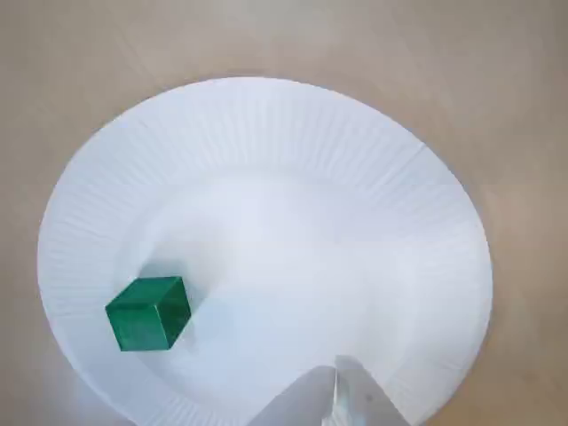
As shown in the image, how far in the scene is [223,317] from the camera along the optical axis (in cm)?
13.8

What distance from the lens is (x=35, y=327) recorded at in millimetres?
156

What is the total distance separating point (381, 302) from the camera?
0.129 m

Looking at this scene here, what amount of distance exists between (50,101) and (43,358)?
0.437 feet

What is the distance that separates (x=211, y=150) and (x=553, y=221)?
0.431 feet

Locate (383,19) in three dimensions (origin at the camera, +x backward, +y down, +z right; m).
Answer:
(-0.097, -0.067, 0.039)

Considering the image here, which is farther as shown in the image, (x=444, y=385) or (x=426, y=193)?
(x=444, y=385)

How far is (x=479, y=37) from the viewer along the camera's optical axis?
97mm

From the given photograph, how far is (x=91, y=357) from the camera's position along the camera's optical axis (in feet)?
0.474

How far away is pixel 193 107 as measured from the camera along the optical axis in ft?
0.327

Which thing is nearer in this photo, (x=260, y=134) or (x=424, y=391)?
(x=260, y=134)

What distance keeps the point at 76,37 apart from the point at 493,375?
0.713ft

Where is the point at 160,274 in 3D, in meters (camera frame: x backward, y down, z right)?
(-0.130, 0.018, -0.042)

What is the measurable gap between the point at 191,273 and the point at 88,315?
50 millimetres

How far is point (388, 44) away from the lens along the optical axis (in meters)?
0.100

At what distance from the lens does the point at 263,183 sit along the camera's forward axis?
11.3 cm

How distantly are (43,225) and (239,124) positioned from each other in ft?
0.274

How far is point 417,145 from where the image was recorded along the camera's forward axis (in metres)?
0.101

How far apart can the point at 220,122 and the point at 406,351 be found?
122 mm

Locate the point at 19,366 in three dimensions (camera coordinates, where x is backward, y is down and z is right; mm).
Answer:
(-168, 73, -131)
